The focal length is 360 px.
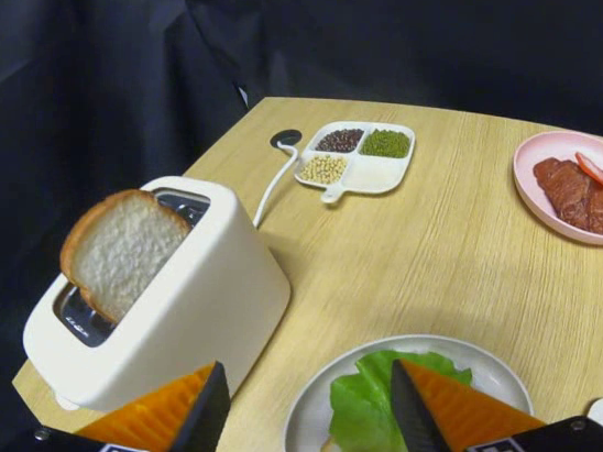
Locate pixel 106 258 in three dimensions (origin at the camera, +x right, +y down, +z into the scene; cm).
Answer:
(-12.7, 2.5, 20.9)

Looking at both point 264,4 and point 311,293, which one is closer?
point 311,293

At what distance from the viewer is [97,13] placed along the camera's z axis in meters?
0.645

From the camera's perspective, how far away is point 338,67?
30.48 inches

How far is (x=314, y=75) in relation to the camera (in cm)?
84.8

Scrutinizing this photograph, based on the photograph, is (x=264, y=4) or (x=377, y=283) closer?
(x=377, y=283)

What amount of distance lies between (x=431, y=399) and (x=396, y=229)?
1.043ft

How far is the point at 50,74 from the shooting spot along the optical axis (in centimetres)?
63.3

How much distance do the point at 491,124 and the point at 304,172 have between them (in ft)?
1.060

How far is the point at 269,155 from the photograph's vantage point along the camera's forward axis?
58.5 centimetres

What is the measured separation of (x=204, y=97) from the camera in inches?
36.77

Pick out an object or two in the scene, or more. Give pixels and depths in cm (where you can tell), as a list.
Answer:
- white divided dish (382,173): 46.0 cm
- pale wood-grain desk (475,274): 34.0 cm
- leafy greens (371,422)
- bread slice (123,250): 21.6 cm
- round grey plate (305,428): 25.1 cm

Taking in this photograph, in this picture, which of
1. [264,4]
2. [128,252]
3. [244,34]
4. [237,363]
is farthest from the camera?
[244,34]

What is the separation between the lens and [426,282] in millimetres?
351

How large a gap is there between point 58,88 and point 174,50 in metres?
0.326

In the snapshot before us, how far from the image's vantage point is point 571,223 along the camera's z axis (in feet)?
1.033

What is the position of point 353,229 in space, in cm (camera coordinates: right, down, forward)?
(6.2, 0.5, 42.6)

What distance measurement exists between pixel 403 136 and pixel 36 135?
0.806 metres
